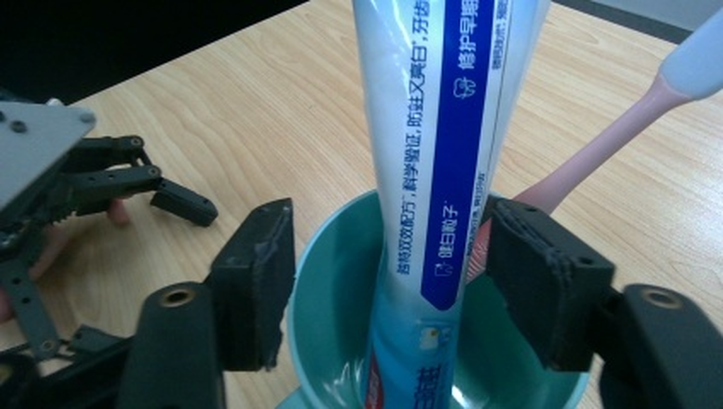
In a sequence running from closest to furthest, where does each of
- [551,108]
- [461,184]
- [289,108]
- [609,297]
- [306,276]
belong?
1. [609,297]
2. [461,184]
3. [306,276]
4. [551,108]
5. [289,108]

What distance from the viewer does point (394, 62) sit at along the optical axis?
0.283ft

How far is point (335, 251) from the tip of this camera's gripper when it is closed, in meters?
0.03

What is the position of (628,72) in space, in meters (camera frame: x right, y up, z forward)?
(0.227, 0.112, 0.312)

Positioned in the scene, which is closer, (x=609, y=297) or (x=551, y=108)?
(x=609, y=297)

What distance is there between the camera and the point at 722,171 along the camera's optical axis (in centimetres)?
24.2

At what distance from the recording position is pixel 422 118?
8.8 cm

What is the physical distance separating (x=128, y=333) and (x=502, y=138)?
0.758 feet

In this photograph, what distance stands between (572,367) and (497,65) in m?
0.07

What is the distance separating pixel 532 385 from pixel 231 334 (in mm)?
102

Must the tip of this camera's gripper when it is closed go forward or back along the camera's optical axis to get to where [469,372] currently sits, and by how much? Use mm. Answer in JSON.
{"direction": "forward", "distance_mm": 59}

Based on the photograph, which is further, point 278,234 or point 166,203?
point 166,203

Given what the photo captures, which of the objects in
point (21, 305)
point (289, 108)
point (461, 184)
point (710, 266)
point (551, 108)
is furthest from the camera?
point (289, 108)

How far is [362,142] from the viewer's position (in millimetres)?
293

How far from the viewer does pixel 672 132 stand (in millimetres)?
267

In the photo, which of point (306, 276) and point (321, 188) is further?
point (321, 188)

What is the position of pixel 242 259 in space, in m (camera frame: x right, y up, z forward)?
(-0.022, -0.010, 0.069)

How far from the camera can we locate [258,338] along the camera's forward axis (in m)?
0.07

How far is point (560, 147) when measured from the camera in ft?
0.88

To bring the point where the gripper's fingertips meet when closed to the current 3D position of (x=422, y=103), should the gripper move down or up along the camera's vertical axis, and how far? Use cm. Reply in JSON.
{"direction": "up", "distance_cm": 3.0}

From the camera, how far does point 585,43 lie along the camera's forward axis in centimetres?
34.3

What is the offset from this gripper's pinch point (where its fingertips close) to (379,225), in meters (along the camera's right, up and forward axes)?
(-0.002, -0.002, 0.031)

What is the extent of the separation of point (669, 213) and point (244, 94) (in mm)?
342

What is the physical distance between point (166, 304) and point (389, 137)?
0.06 m

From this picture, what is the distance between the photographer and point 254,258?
70 millimetres

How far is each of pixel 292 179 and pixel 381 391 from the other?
180 millimetres

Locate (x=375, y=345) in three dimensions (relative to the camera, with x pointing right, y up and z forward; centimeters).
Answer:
(0.5, -4.7, 12.4)
